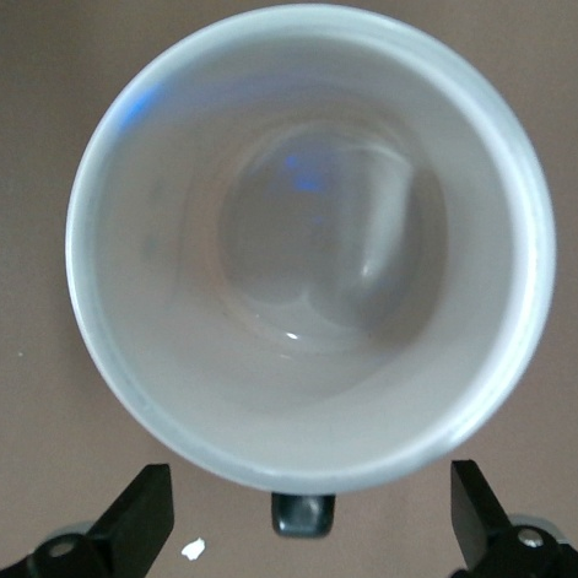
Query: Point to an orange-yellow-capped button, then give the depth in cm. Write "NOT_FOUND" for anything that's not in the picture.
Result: NOT_FOUND
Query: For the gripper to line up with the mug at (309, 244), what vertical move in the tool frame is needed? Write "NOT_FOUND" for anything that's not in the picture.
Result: 7.7 centimetres up
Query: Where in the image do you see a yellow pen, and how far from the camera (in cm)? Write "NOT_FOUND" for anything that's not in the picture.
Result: NOT_FOUND
